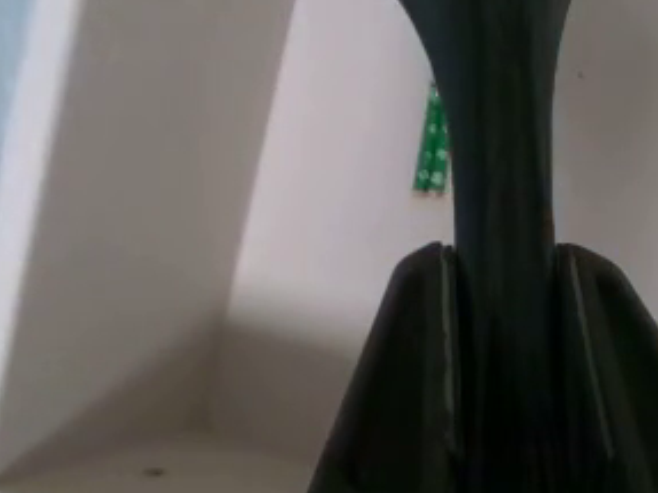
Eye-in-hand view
Q1. Please report the distance between the lens and point x=65, y=212. Answer in cm. Digits only.
A1. 28.6

Q2. camera to point x=186, y=455 distance pls
Answer in cm. Digits only.
A2. 34.2

Q3. Say the depth of point x=28, y=374. Answer in cm. Digits only.
A3. 28.5

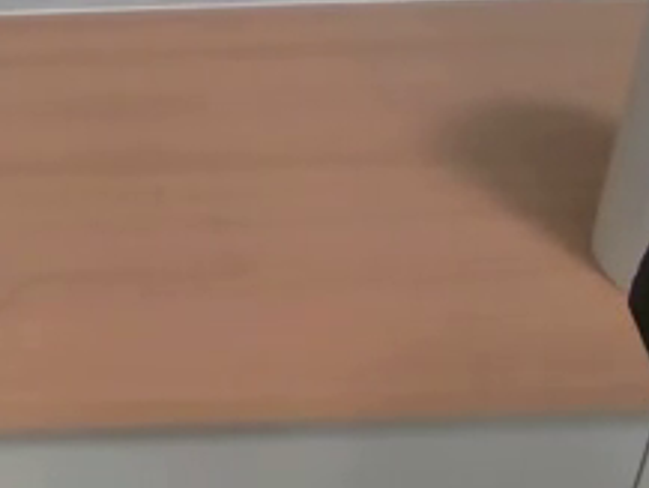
Q4. Please report the distance between the lens and point x=291, y=447. Answer in cm. Digits only.
A4. 49.3

Q5. camera to point x=527, y=130 distance pls
Answer in cm. Digits only.
A5. 74.4

Q6. Say the depth of point x=408, y=151. Answer in cm. Digits only.
A6. 70.3

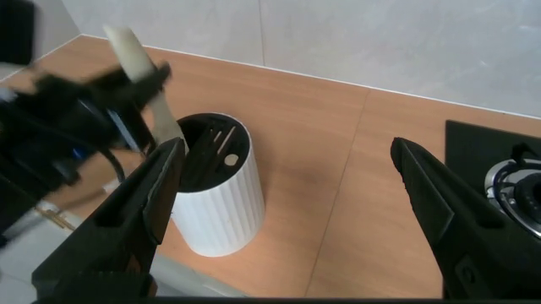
Q7. Please report the distance between the lens and the holder at x=223, y=207. Answer in cm. Digits only.
A7. 38.3

Q8. camera to point x=244, y=239 distance pls
Answer in cm. Digits only.
A8. 48.5

Q9. Say the depth of point x=380, y=218. Answer in cm. Digits only.
A9. 53.0

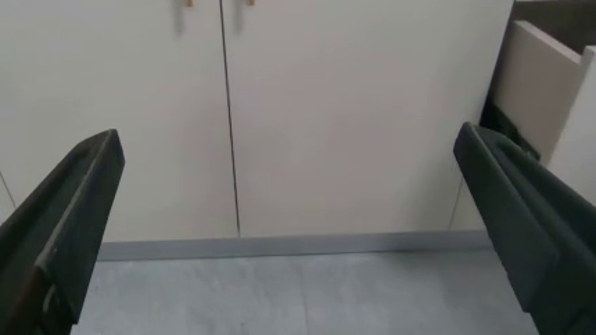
Q10. Please report the distance between the lens and the cupboard doors at x=372, y=60. Answer in cm. Digits only.
A10. 68.9

Q11. camera to point x=128, y=278 distance pls
Answer in cm. Digits only.
A11. 95.5

Q12. Say the depth of point x=135, y=94. Answer in cm. Digits only.
A12. 68.6

